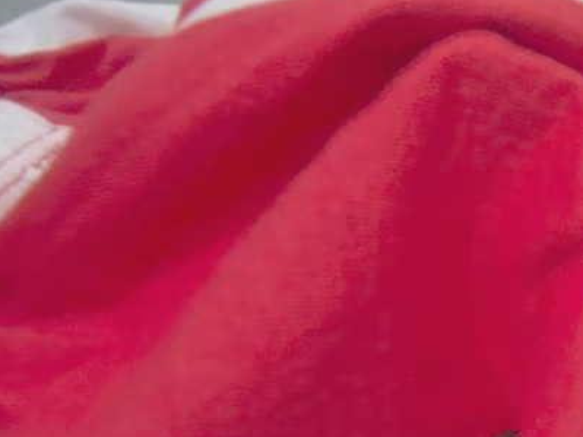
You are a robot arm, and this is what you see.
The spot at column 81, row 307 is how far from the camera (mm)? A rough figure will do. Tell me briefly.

I'd say 130 millimetres.

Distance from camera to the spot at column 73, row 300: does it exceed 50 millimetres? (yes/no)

yes

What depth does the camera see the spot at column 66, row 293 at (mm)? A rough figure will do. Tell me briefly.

About 130 millimetres.

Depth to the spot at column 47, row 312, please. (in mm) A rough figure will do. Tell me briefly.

Maybe 132 millimetres.

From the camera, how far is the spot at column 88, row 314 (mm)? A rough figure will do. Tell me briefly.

Around 129 millimetres.

